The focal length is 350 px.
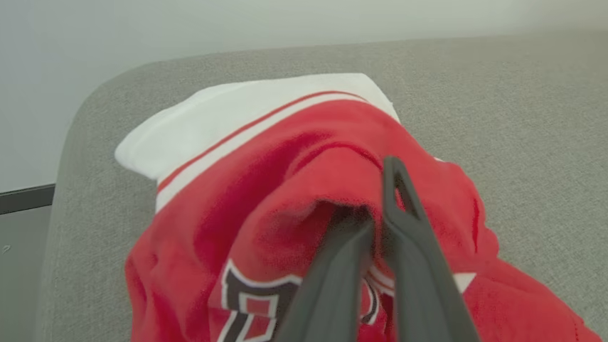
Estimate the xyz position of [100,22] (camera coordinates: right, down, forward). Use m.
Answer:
(-0.239, -0.176, 0.462)

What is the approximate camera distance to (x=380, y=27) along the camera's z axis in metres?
0.53

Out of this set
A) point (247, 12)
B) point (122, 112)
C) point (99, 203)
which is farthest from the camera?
point (247, 12)

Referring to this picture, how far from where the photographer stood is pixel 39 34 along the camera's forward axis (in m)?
0.46

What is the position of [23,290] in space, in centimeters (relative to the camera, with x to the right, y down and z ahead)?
(-37.3, 16.1, 51.5)

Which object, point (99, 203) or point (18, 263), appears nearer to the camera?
point (99, 203)

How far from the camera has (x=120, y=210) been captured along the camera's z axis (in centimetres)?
22.0

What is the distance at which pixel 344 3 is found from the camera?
1.610ft

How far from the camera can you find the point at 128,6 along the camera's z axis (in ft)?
1.49

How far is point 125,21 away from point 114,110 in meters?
0.25

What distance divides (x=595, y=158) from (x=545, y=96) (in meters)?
0.07

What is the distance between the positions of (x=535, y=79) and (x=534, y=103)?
1.41 inches

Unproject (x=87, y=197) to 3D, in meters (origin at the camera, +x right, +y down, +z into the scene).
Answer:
(-0.129, 0.016, 0.232)

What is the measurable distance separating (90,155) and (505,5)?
22.47 inches

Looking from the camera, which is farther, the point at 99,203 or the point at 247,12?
the point at 247,12

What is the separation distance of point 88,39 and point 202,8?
0.14 metres

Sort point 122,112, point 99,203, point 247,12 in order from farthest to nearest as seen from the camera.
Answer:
point 247,12, point 122,112, point 99,203

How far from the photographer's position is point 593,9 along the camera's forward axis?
0.55 metres

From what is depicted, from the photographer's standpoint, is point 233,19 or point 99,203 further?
point 233,19

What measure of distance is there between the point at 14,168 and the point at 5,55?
215 mm

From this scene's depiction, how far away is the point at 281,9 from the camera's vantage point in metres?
0.49

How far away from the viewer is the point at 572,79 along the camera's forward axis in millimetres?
299

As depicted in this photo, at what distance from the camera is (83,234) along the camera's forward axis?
8.47 inches
